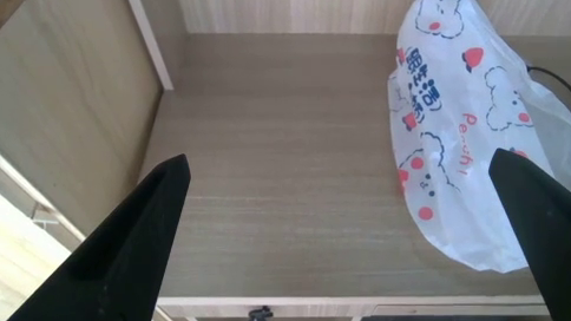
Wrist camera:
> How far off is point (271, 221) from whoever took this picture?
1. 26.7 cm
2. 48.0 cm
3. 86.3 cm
2. 48.0 cm
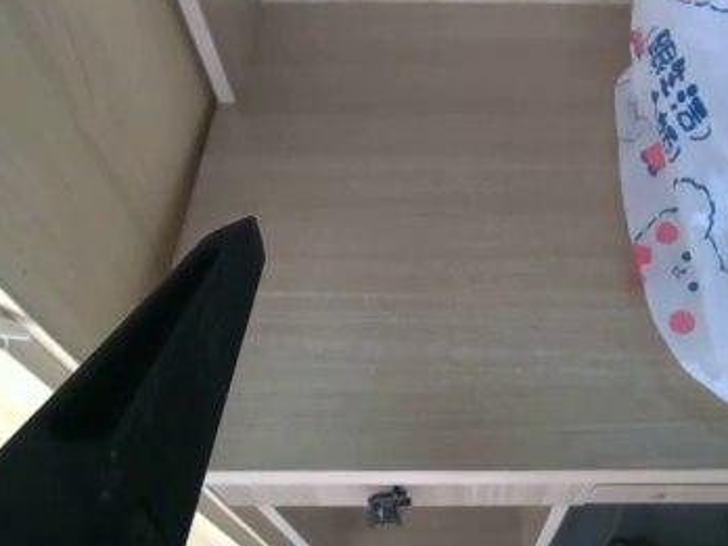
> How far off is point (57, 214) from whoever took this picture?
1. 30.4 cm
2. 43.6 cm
2. 43.6 cm
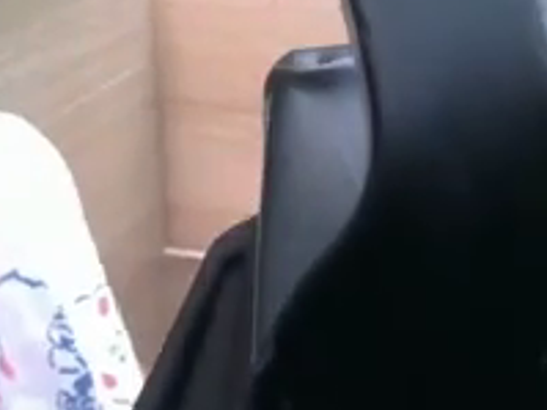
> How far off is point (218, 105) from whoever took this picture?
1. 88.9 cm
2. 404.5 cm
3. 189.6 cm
1. 88.9 cm
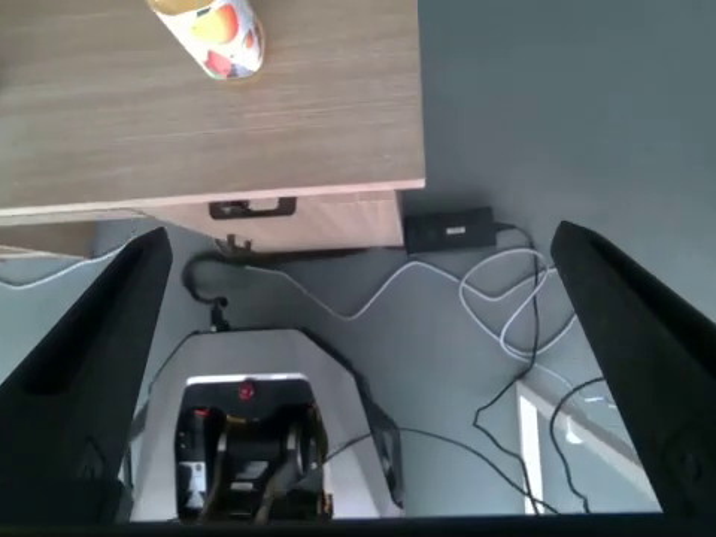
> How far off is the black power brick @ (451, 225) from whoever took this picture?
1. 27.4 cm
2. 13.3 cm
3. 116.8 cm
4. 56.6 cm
3. 116.8 cm
